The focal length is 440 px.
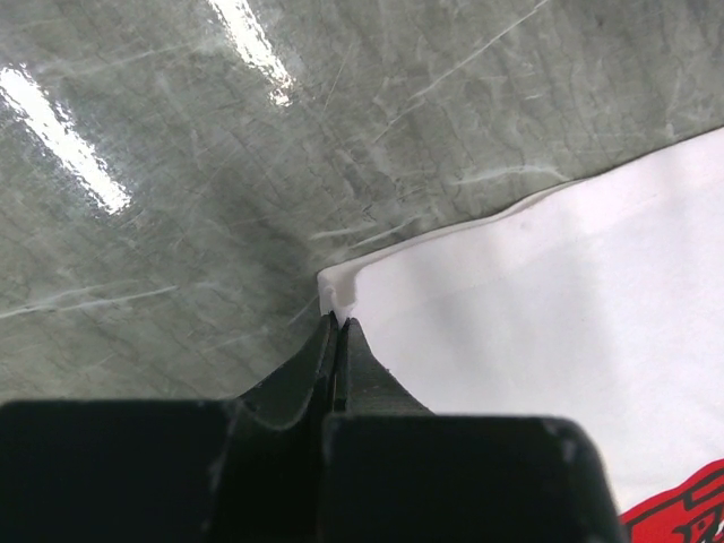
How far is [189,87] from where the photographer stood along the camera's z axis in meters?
0.13

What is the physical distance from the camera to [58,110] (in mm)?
123

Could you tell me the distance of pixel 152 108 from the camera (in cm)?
12.9

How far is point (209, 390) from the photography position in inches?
6.53

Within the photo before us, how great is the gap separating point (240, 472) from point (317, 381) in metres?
0.05

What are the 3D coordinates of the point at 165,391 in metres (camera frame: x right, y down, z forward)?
(-0.071, 0.043, 0.161)

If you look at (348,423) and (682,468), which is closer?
(348,423)

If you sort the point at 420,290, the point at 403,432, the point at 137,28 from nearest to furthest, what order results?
the point at 403,432, the point at 137,28, the point at 420,290

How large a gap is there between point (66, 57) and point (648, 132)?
21.0cm

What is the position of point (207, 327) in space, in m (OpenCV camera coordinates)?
(-0.054, 0.019, 0.157)

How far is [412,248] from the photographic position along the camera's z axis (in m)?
0.17

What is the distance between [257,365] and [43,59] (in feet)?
0.38

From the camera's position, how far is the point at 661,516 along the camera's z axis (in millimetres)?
285

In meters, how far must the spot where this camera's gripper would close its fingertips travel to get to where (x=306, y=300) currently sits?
0.02

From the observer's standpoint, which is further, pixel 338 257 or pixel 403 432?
pixel 338 257

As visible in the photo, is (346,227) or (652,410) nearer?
(346,227)

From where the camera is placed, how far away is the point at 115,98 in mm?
126

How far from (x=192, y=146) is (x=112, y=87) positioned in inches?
1.02

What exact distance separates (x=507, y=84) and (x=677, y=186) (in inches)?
3.99

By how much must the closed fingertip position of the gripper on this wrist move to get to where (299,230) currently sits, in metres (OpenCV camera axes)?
(-0.015, -0.033, 0.005)

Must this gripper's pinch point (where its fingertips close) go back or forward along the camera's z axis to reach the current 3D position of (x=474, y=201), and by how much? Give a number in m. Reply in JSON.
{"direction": "forward", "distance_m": 0.021}

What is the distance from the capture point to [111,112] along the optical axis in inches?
4.98

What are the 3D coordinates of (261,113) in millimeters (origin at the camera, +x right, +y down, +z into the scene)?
(-31, -50, 138)

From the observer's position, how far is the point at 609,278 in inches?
7.99

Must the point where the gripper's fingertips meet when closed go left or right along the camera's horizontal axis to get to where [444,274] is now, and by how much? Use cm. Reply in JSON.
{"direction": "right", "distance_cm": 3.9}

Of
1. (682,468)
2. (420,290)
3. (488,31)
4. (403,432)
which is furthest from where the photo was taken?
(682,468)

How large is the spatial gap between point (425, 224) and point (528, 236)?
4.7 centimetres
